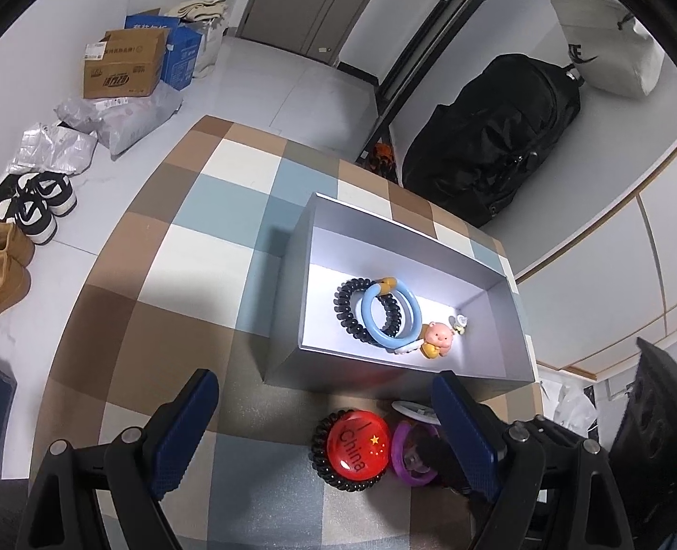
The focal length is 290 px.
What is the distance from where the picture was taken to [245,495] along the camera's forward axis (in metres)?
0.114

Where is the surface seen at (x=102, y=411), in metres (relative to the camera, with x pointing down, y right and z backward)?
(0.068, -0.123, -0.102)

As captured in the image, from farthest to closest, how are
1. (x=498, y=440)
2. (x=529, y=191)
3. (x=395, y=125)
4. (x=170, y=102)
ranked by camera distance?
(x=395, y=125)
(x=170, y=102)
(x=529, y=191)
(x=498, y=440)

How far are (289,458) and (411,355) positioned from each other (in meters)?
0.120

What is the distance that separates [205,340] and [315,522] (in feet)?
0.410

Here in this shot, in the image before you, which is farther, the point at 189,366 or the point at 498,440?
the point at 189,366

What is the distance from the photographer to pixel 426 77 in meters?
1.095

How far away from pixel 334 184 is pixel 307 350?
0.218 metres

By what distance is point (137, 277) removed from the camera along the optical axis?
0.492 ft

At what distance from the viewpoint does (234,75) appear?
4.062ft

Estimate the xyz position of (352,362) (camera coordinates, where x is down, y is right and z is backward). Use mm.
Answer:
(37, 6, -121)

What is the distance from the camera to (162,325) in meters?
0.144

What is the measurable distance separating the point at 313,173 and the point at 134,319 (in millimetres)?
217

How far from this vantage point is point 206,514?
0.099 m

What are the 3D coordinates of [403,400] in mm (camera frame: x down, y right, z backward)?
(84, 45, -180)

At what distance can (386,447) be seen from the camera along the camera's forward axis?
15.0cm

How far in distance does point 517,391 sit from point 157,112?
3.796ft

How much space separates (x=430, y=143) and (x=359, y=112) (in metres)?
1.193

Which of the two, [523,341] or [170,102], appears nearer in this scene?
[523,341]

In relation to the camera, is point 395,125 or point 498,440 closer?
point 498,440

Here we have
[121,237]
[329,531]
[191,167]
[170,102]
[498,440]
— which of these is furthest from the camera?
[170,102]

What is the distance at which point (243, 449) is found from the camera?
0.423 feet

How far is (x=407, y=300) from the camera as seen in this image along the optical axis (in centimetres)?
24.2
